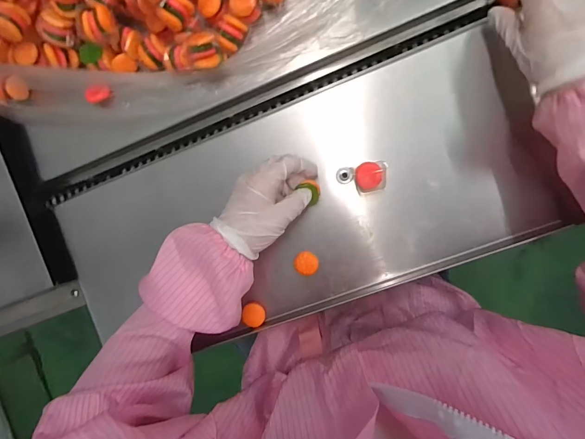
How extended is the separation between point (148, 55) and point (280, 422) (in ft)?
1.302

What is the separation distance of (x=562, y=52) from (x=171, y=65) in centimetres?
37.1

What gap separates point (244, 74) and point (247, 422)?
0.367 metres

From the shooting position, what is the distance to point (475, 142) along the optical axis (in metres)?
0.382

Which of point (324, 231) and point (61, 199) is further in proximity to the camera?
point (61, 199)

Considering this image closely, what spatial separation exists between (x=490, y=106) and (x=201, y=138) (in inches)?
13.57

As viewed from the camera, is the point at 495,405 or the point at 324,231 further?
the point at 324,231

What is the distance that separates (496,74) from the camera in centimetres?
37.0

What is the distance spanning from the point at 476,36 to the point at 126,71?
1.282 ft

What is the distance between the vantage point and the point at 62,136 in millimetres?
459

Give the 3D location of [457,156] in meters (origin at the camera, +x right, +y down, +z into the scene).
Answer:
(0.186, -0.071, 0.390)

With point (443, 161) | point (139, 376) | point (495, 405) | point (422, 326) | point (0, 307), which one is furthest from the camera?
point (0, 307)

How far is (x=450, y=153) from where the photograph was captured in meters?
0.393

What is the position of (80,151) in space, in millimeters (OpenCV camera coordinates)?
(-287, -92, 468)

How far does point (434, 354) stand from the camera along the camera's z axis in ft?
1.009

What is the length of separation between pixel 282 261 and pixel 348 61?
250 mm

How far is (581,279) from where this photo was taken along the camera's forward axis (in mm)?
349

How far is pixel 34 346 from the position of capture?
1354mm

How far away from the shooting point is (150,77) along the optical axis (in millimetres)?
402

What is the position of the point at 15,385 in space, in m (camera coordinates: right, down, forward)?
(-1.074, 0.644, 1.342)

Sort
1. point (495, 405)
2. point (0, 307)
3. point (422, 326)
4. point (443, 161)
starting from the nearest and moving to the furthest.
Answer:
point (495, 405)
point (422, 326)
point (443, 161)
point (0, 307)

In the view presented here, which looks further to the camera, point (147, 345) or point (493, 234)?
point (493, 234)

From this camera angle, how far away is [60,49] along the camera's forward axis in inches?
15.73
